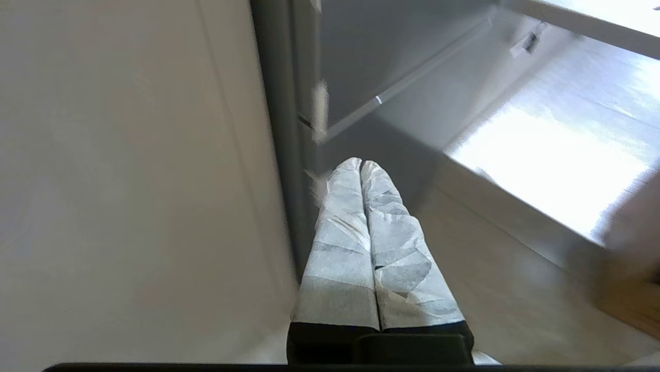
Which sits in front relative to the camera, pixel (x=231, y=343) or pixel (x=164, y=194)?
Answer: pixel (x=164, y=194)
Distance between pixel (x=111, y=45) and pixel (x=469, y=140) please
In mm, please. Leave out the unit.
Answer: 1612
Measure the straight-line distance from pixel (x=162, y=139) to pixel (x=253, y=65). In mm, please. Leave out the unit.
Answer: 152
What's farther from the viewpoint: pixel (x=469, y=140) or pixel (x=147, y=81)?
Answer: pixel (x=469, y=140)
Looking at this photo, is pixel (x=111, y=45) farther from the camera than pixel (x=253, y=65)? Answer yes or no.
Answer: No
